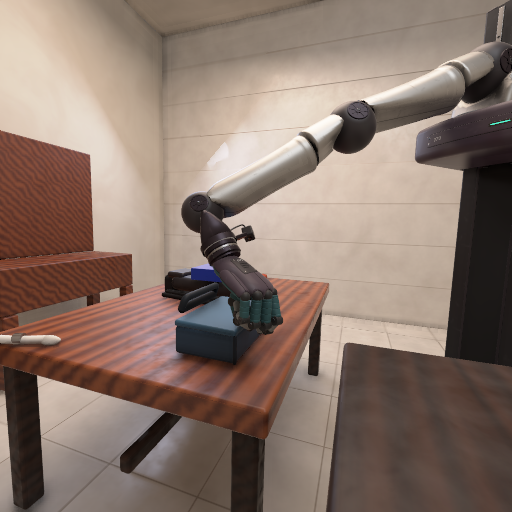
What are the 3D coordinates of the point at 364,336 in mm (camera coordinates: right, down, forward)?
(723, 537, 1902)

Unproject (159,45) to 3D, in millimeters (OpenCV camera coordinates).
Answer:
(-872, -1902, 2578)

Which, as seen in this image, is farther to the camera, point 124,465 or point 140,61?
point 140,61

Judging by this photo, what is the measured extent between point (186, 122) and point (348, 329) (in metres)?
2.240

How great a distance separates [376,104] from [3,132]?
5.653ft

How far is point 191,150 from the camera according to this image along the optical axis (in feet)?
8.570

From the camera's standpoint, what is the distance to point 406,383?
0.324 m

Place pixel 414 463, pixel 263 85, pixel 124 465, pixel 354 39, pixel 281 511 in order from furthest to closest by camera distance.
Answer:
pixel 263 85 → pixel 354 39 → pixel 281 511 → pixel 124 465 → pixel 414 463

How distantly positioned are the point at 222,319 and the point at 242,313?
0.194 meters

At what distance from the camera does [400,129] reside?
2045 millimetres

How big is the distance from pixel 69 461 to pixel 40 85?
1921 mm

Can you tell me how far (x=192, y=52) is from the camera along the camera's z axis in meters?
2.516

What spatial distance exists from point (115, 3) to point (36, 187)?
5.244 ft

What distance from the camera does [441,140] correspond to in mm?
631

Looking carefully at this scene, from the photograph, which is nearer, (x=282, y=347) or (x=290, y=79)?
(x=282, y=347)

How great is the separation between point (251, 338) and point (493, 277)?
0.627 metres

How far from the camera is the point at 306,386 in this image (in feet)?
4.246

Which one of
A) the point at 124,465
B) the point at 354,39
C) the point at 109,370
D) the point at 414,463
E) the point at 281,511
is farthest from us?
the point at 354,39

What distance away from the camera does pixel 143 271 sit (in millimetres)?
2558

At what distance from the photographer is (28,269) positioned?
124.4 cm

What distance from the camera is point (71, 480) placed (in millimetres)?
799

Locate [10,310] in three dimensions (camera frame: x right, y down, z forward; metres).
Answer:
(-1.022, 0.227, 1.187)

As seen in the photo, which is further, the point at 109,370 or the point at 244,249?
the point at 244,249
